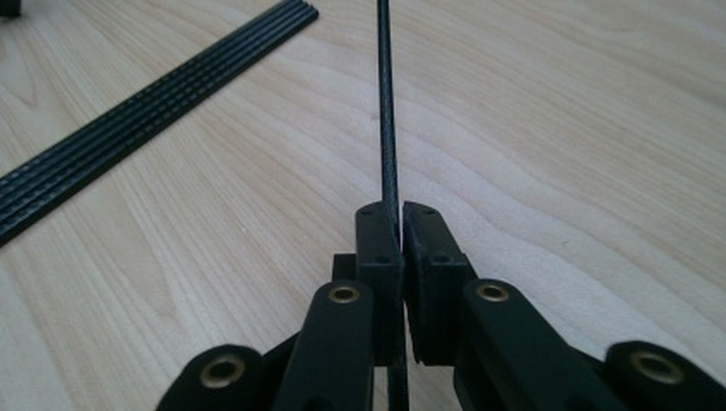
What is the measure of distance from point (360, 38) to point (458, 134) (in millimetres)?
76

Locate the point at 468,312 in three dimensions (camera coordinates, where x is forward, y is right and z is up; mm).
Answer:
(66, 19, -19)

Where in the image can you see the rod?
[382,103]

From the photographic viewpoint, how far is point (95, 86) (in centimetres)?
18.8

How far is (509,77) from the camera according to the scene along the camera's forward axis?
0.170 meters

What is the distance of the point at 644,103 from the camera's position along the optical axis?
6.22 inches

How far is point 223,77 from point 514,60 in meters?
0.139

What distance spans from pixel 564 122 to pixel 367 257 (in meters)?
0.124

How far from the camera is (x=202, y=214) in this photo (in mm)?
150

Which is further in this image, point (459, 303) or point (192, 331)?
point (192, 331)

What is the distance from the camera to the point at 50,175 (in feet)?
0.525

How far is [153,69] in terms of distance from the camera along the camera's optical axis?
191 millimetres

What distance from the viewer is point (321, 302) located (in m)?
0.067

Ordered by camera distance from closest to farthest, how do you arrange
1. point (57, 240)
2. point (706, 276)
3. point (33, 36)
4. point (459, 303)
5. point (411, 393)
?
point (459, 303), point (411, 393), point (706, 276), point (57, 240), point (33, 36)

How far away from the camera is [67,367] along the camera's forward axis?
0.415 ft

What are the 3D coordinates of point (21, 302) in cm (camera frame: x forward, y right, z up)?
(13.8, -12.8, -3.6)

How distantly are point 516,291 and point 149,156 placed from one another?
16.1 cm

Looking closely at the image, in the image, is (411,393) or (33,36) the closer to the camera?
(411,393)
